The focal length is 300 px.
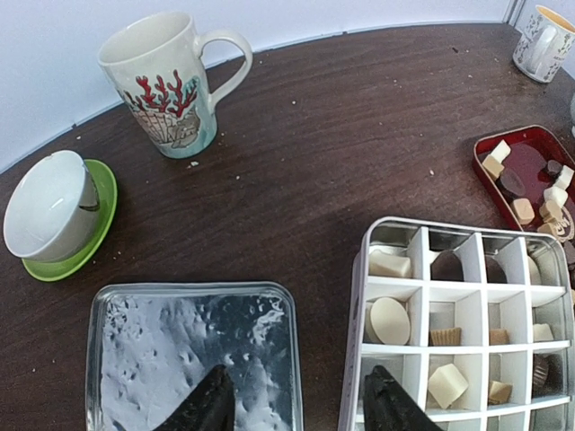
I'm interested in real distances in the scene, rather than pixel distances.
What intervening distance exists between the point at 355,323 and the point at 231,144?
0.225 m

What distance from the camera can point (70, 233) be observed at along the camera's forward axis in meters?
0.214

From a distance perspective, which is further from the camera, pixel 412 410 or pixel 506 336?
pixel 506 336

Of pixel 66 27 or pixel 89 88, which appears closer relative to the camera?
pixel 66 27

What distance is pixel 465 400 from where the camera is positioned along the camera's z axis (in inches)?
6.55

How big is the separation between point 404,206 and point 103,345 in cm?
31.0

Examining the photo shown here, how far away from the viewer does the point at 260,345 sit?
223mm

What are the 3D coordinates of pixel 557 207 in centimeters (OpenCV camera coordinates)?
(28.7, -1.8, 24.5)

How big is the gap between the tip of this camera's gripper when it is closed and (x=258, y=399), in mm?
140

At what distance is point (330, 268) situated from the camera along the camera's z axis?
0.825 ft

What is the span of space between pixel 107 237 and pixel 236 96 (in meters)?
0.229

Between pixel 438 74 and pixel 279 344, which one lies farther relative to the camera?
pixel 438 74

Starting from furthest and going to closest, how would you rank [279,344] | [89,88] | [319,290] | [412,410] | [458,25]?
[458,25] → [89,88] → [319,290] → [279,344] → [412,410]

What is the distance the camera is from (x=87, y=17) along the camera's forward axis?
10.39 inches

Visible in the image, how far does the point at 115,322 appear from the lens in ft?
0.758

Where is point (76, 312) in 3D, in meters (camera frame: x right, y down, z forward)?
(-0.217, 0.087, 0.237)

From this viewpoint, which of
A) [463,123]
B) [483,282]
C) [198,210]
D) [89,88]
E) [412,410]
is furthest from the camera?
[89,88]

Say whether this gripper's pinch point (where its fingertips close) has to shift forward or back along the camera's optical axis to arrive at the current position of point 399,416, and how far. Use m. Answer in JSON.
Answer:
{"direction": "back", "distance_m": 0.032}

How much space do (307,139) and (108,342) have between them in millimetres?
284

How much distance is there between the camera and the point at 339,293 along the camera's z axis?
241mm

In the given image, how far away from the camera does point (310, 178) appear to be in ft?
0.962

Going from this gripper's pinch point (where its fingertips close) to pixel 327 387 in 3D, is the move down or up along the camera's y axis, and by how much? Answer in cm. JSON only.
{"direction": "down", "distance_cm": 7.2}

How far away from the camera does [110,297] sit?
24.1cm

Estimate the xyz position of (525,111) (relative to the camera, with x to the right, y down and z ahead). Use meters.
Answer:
(0.341, -0.167, 0.339)

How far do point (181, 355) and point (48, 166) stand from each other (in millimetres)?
242

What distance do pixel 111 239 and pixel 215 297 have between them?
134mm

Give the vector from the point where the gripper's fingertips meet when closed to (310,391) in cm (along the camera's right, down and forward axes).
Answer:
(1.0, 7.4, 11.4)
